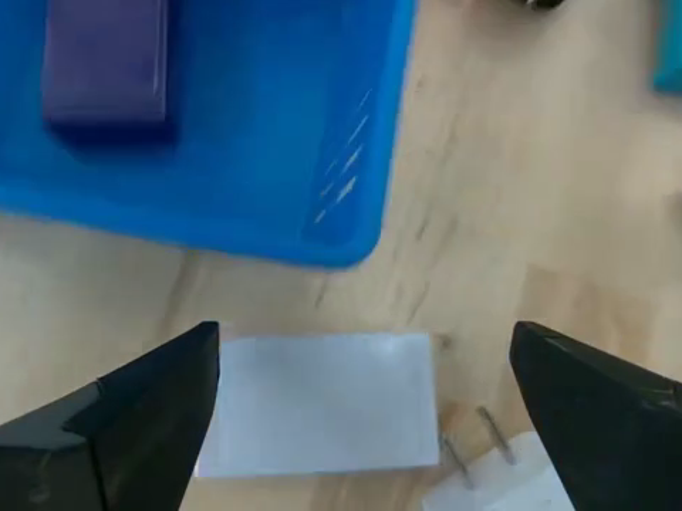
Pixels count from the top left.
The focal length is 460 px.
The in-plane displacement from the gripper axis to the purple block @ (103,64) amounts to 2.9 inches to the left and 2.5 inches up.
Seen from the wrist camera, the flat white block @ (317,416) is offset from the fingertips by 0.5 inches to the left.
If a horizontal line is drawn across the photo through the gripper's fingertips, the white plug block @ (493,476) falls below it.
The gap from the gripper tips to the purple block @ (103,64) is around 4.2 inches.
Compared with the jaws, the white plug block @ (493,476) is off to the right.
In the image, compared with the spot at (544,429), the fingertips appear higher.
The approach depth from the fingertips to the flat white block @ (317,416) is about 0.5 inches.
